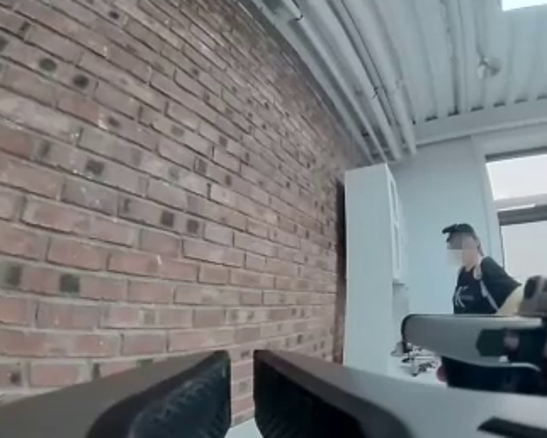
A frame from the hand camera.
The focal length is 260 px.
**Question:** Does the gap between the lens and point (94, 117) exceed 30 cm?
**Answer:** Yes.

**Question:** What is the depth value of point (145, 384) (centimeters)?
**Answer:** Approx. 7.3 cm.

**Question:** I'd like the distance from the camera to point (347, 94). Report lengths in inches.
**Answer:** Approx. 67.0 in.

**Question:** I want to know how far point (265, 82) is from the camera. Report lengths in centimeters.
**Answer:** Approx. 104.7 cm.

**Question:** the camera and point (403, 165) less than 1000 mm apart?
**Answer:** No.

